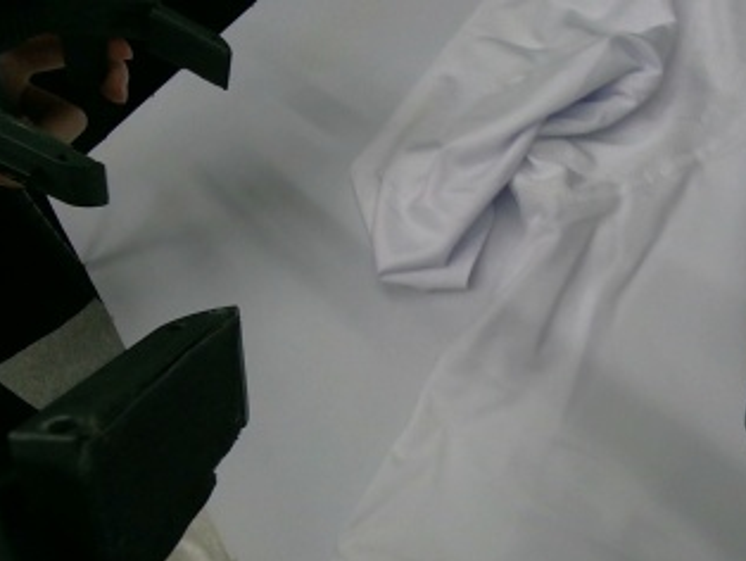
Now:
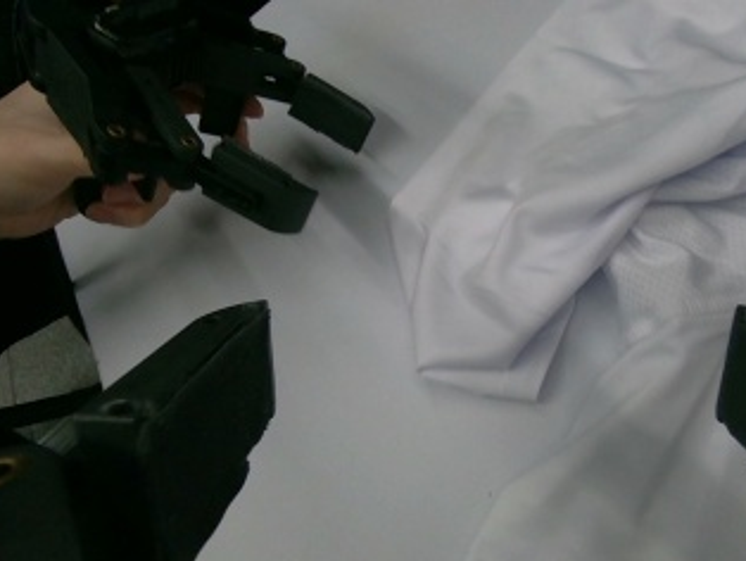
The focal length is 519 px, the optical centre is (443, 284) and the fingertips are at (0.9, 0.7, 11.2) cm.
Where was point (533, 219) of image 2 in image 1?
[455, 155]
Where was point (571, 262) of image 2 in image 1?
[485, 182]
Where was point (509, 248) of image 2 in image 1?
[439, 177]
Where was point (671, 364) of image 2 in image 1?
[552, 239]
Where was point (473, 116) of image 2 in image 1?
[415, 93]
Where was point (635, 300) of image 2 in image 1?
[529, 202]
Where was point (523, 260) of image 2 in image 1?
[450, 184]
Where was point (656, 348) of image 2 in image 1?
[543, 230]
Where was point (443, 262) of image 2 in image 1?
[393, 197]
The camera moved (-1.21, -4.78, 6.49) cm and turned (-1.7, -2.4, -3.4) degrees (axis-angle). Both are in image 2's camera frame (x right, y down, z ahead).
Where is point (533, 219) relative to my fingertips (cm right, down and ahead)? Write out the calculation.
Match in image 1: (455, 155)
Lens distortion: small
Corrected for the turn = (455, 155) rotated by (1.7, 2.4, 3.4) degrees = (485, 140)
Disparity in y = 140 - 219 = -79 px
Pixels from centre = 140 - 284 = -144 px
Depth = (focal length · move down - pixels from centre · move ahead) / disparity = (519 · (-4.78) - (-144) · 6.49) / (-79) = (-2480.82 - (-934.56)) / (-79) = -1546.26 / (-79) = 19.6 cm
Right of the camera = (x - centre x) · depth / focal length = (533 - 443) · 19.6 / 519 = 3.4 cm
Down from the camera = (y - centre y) · depth / focal length = (219 - 284) · 19.6 / 519 = -2.5 cm
Offset = (right, down, depth) - fingertips = (3.4, -2.5, 19.6) - (0.9, 0.7, 11.2) = (2.5, -3.2, 8.4) cm
Between the fingers? no
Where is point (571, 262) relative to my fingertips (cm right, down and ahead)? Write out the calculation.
Match in image 1: (485, 182)
Lens distortion: small
Corrected for the turn = (485, 182) rotated by (1.7, 2.4, 3.4) degrees = (514, 169)
Disparity in y = 169 - 262 = -93 px
Pixels from centre = 169 - 284 = -115 px
Depth = (focal length · move down - pixels from centre · move ahead) / disparity = (519 · (-4.78) - (-115) · 6.49) / (-93) = (-2480.82 - (-746.35)) / (-93) = -1734.47 / (-93) = 18.7 cm
Right of the camera = (x - centre x) · depth / focal length = (571 - 443) · 18.7 / 519 = 4.6 cm
Down from the camera = (y - centre y) · depth / focal length = (262 - 284) · 18.7 / 519 = -0.8 cm
Offset = (right, down, depth) - fingertips = (4.6, -0.8, 18.7) - (0.9, 0.7, 11.2) = (3.7, -1.5, 7.5) cm
Between the fingers? no
